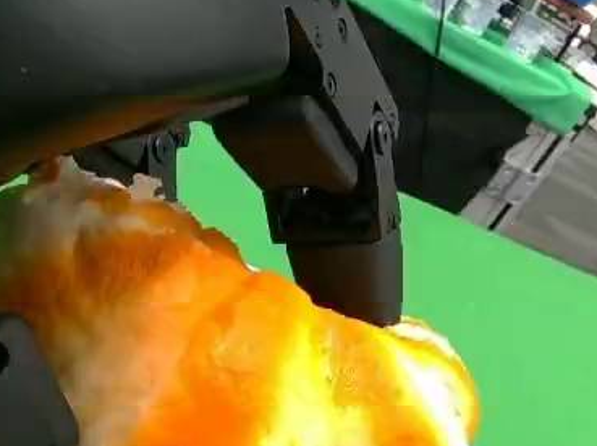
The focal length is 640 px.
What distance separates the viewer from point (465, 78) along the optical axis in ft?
2.978

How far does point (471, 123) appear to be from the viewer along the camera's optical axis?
94.4 cm

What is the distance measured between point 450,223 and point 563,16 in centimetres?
62.3

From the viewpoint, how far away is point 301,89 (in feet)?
0.390

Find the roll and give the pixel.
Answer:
(246,420)

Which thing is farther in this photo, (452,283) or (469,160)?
(469,160)

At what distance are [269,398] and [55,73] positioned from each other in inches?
2.22

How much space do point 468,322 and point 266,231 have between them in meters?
0.135

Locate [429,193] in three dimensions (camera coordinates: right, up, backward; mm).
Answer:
(205, 46, -1003)

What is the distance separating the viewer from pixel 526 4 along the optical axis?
3.118 ft

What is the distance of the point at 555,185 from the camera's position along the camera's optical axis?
12.102ft

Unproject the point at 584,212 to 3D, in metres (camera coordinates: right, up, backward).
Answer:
(1.580, 0.057, -3.508)

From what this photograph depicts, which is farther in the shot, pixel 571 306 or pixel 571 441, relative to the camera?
pixel 571 306

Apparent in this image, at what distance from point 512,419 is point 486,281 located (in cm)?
14.3

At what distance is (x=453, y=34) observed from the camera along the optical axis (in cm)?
87.9

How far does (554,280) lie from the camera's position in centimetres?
51.0

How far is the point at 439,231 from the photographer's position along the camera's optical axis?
0.487 meters
